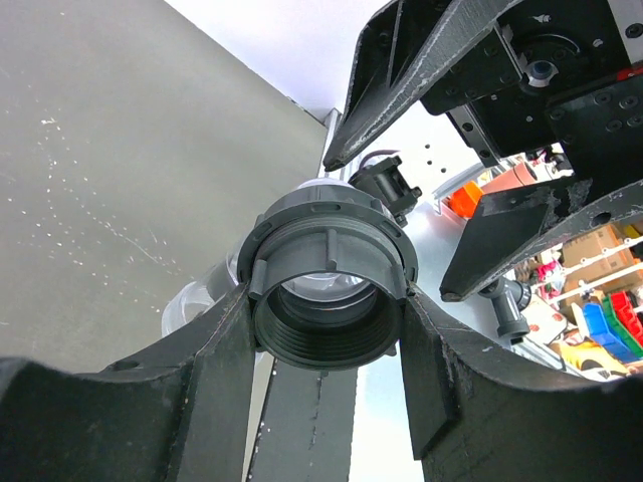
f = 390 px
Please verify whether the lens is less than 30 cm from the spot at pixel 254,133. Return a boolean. False
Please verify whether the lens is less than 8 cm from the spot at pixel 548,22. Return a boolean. False
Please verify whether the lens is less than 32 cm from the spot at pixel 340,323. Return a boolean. True
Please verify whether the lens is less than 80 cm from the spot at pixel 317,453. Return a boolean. True
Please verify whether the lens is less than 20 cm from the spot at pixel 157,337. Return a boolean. False
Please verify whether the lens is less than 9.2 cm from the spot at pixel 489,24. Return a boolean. False
